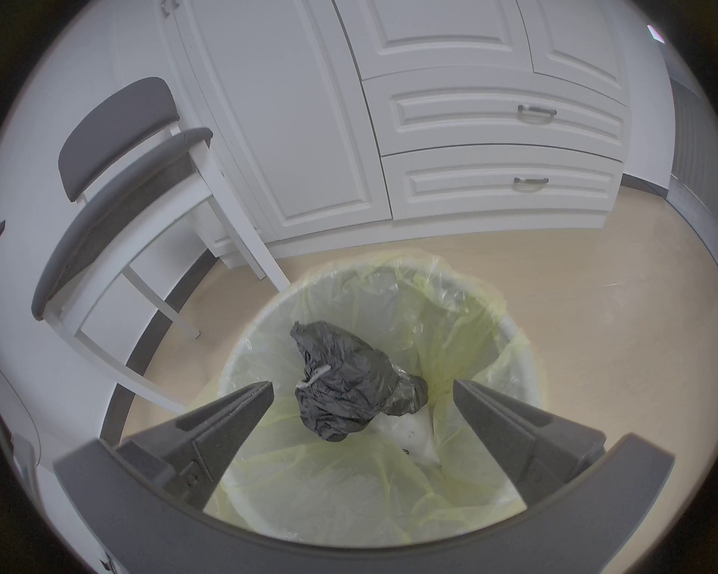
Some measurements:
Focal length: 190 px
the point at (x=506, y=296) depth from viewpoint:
368 millimetres.
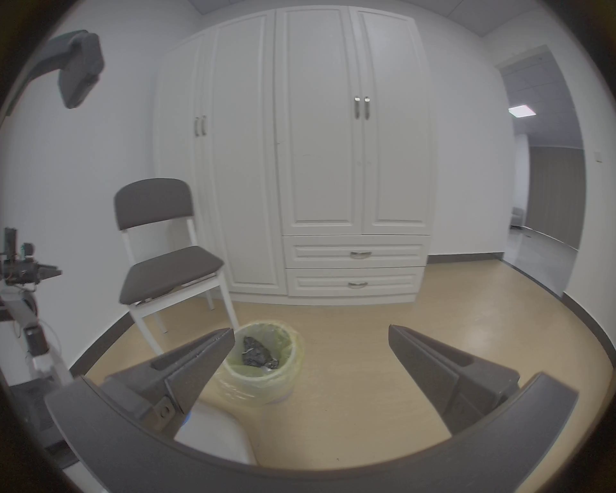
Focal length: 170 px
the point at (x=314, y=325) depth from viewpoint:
830 millimetres.
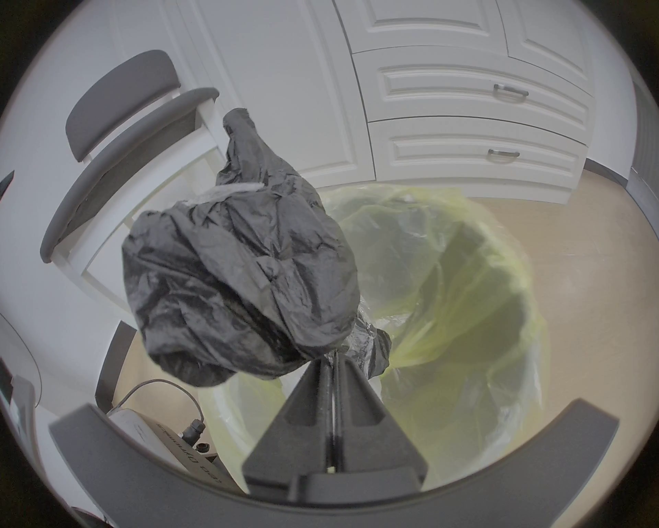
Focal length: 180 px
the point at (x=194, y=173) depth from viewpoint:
598 millimetres.
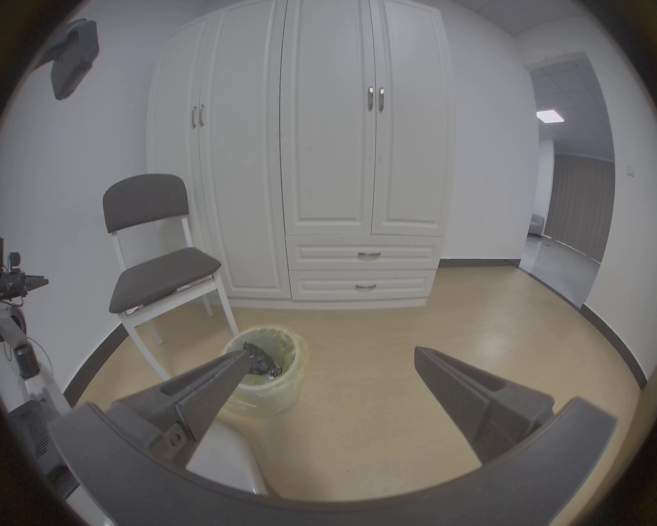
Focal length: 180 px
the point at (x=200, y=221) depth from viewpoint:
767 millimetres.
